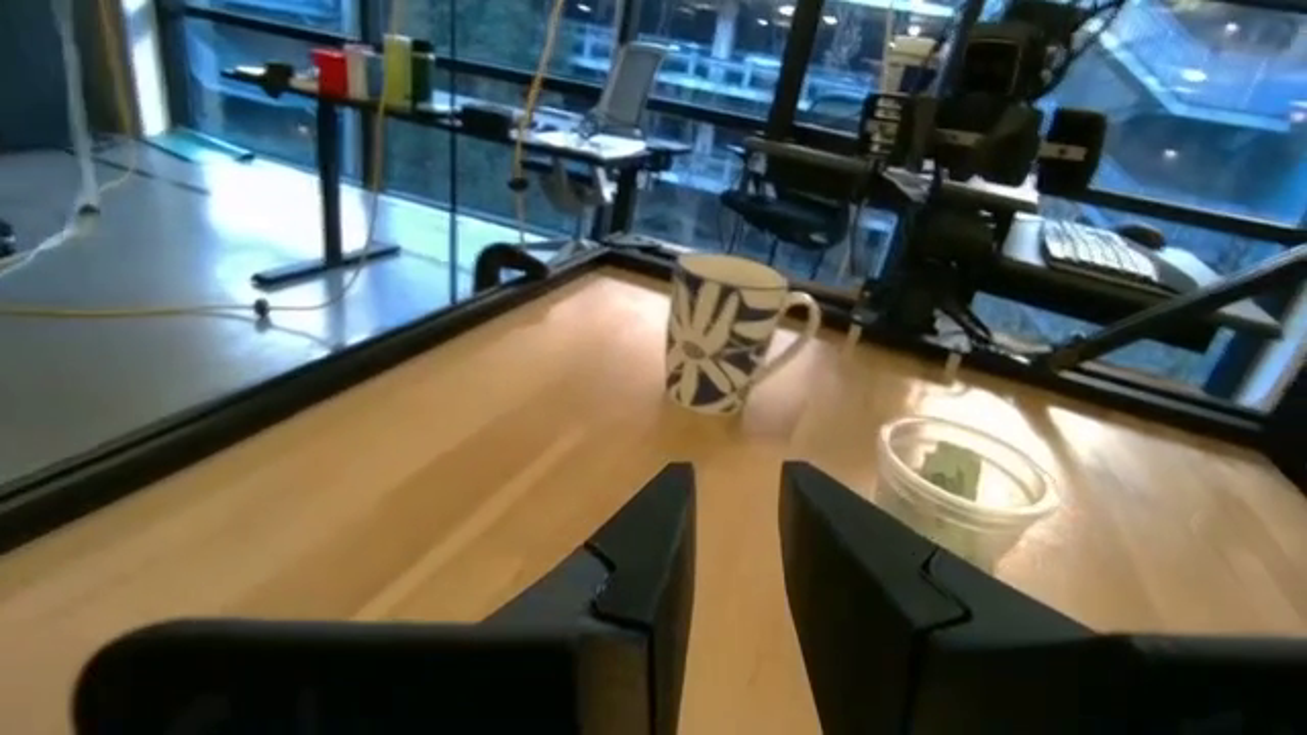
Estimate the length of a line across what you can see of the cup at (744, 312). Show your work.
Real span ≈ 12.2 cm
Endpoints: (735, 412), (750, 259)
Span in pixels = √((750 - 735)² + (412 - 259)²) = 154 px
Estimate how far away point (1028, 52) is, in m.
0.520
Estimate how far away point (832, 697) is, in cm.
7.9
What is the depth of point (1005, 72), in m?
0.525
